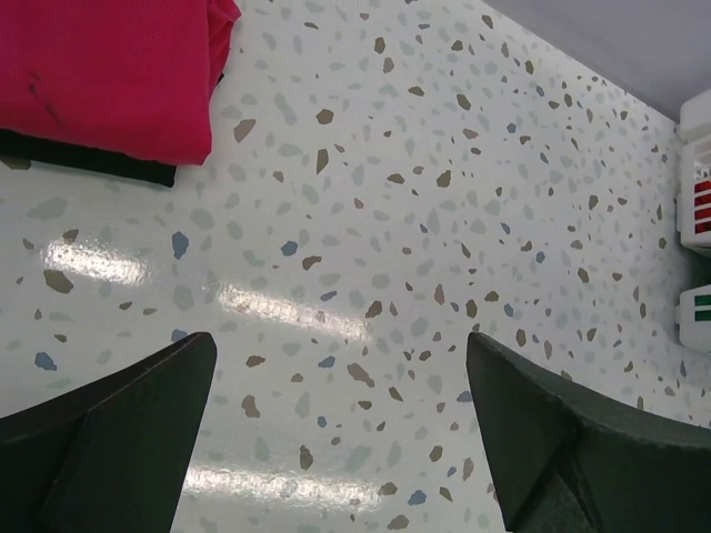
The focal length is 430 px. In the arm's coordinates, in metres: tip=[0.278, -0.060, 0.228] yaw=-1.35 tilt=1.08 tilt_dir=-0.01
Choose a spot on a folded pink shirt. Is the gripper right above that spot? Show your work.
Folded pink shirt: at (106, 67)
Going straight down, the gripper lands at: (242, 349)
Offset right in the image ~ -0.106 m
Offset up in the image ~ 0.180 m
Image right, in the arm's axes = (cos(yaw), sin(yaw)) = (cos(-1.35), sin(-1.35)) = (0.219, -0.976)
Image up, in the arm's axes = (-sin(yaw), cos(yaw)) = (0.976, 0.219)
Move = offset right * image right + offset up * image up = -0.106 * (0.219, -0.976) + 0.180 * (0.976, 0.219) = (0.152, 0.143) m
Goal = tip + move = (0.278, -0.060) + (0.152, 0.143) = (0.430, 0.083) m
Distance to move = sqrt(0.152**2 + 0.143**2) = 0.209 m
Lined up (within 0.02 m)? 0.209 >= 0.02, so no
